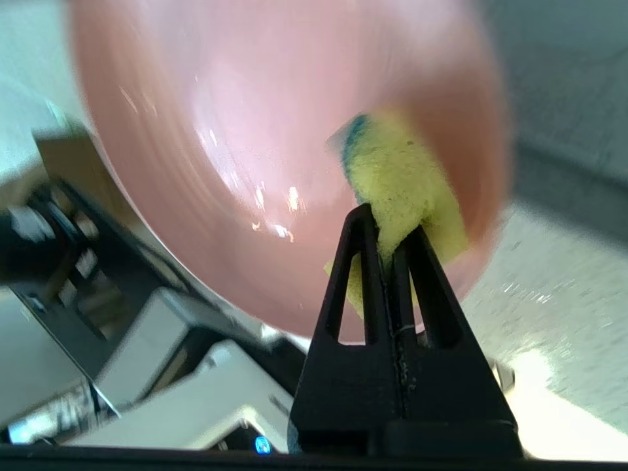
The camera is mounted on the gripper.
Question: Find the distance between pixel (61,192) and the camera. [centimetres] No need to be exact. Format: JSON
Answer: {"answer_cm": 50}

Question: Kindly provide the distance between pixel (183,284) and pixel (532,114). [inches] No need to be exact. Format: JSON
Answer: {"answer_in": 16}

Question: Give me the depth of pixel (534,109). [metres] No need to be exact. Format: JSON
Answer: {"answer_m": 0.39}

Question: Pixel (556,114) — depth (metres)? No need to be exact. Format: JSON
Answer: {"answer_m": 0.39}

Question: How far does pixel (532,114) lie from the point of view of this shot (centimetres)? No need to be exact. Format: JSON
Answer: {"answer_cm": 40}

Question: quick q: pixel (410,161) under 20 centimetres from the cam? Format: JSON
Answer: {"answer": true}

